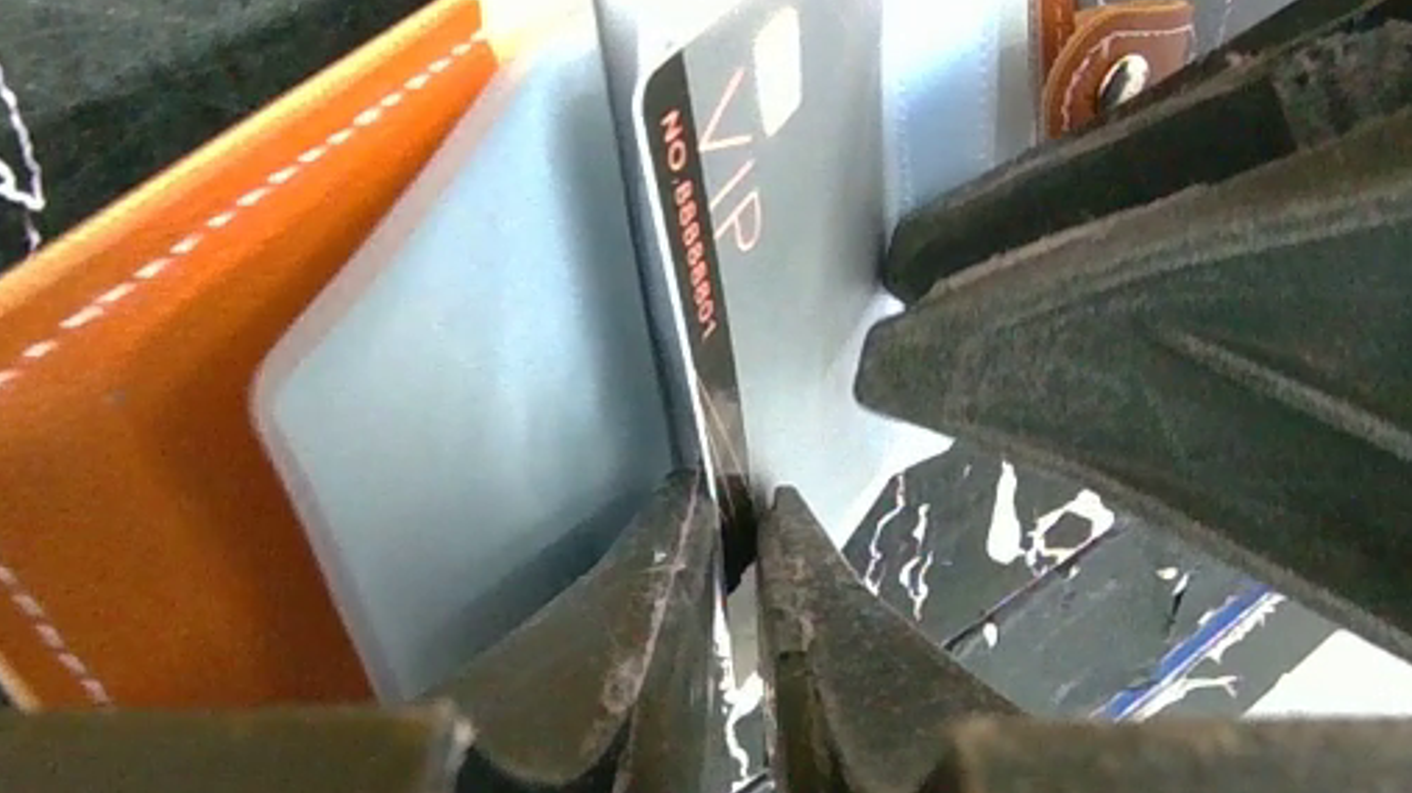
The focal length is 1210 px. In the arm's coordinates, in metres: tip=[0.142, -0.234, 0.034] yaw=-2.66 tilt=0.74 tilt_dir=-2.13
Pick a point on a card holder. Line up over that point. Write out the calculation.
Card holder: pixel (96, 452)
Where the gripper would land: (730, 494)
Offset right in the image ≈ -0.065 m
Offset up in the image ≈ 0.036 m
Image right, in the arm's axes = (cos(yaw), sin(yaw)) = (cos(-2.66), sin(-2.66)) = (-0.886, -0.463)
Image up, in the arm's axes = (-sin(yaw), cos(yaw)) = (0.463, -0.886)
Move = offset right · image right + offset up · image up = -0.065 · (-0.886, -0.463) + 0.036 · (0.463, -0.886) = (0.074, -0.002) m
Target = tip + move = (0.142, -0.234) + (0.074, -0.002) = (0.216, -0.236) m
Length of the move = √(0.074² + (-0.002)²) = 0.074 m
Lined up before moving (within 0.02 m)? 0.074 ≥ 0.02, so no
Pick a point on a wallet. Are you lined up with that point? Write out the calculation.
Wallet: pixel (243, 463)
Where the gripper would land: (730, 494)
Offset right in the image ≈ -0.054 m
Offset up in the image ≈ 0.030 m
Image right, in the arm's axes = (cos(yaw), sin(yaw)) = (cos(-2.66), sin(-2.66)) = (-0.886, -0.463)
Image up, in the arm's axes = (-sin(yaw), cos(yaw)) = (0.463, -0.886)
Move = offset right · image right + offset up · image up = -0.054 · (-0.886, -0.463) + 0.030 · (0.463, -0.886) = (0.062, -0.002) m
Target = tip + move = (0.142, -0.234) + (0.062, -0.002) = (0.204, -0.236) m
Length of the move = √(0.062² + (-0.002)²) = 0.062 m
Lined up (within 0.02 m)? 0.062 ≥ 0.02, so no
